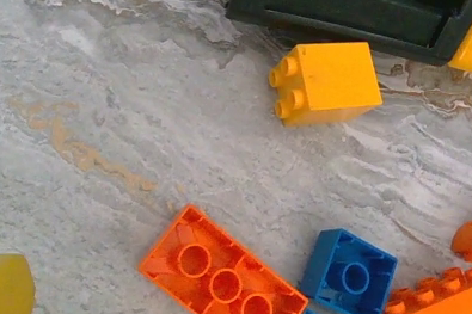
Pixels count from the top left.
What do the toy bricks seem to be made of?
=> Plastic
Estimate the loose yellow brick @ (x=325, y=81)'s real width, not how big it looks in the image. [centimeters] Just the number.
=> 5.1
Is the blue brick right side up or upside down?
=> Not right side up; its hollow underside shows
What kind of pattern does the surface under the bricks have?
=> Grey, marble-like streaks
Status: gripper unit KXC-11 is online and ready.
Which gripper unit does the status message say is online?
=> The gripper unit that is online is KXC-11.
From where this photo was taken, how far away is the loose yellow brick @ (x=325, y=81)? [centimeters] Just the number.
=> 21.4
